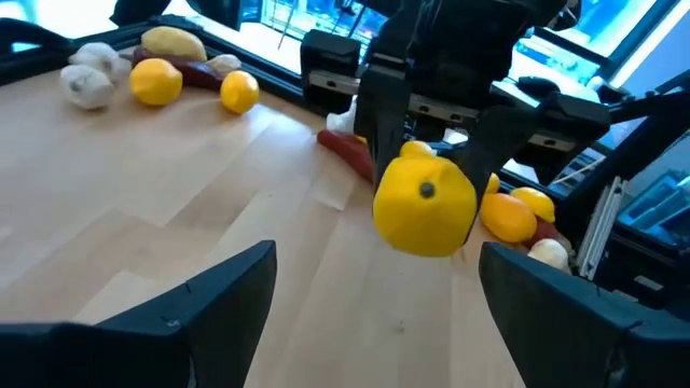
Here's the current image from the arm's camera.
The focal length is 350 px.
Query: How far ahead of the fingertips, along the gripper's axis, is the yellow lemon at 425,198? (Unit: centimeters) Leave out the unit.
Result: 4.2
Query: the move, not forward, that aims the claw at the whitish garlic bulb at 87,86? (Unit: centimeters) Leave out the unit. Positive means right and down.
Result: (-28.6, -4.1)
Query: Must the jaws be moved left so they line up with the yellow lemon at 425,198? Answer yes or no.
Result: no
